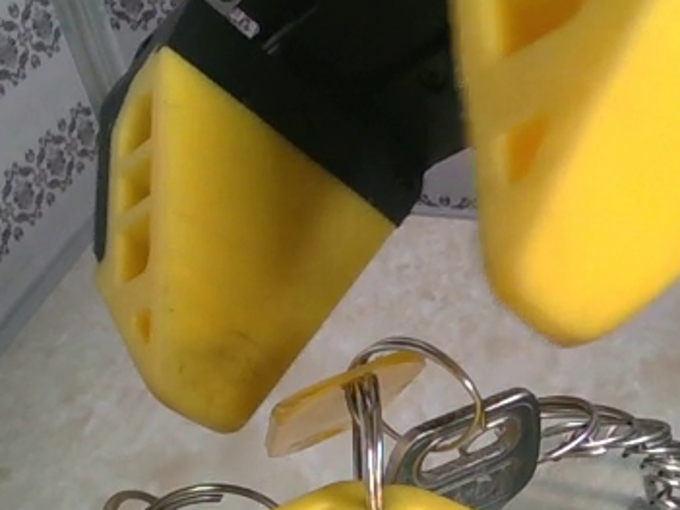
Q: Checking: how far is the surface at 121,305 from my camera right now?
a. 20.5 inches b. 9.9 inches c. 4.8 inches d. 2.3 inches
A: c
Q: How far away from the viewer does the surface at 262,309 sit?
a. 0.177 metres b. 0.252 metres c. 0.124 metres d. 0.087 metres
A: c
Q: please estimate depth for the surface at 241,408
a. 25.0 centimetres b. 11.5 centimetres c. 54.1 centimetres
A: b
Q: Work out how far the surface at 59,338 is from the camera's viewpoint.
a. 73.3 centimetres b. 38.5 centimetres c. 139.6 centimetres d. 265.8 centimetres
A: a
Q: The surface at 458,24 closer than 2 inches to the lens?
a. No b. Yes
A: a
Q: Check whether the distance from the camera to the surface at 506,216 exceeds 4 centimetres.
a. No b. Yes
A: b
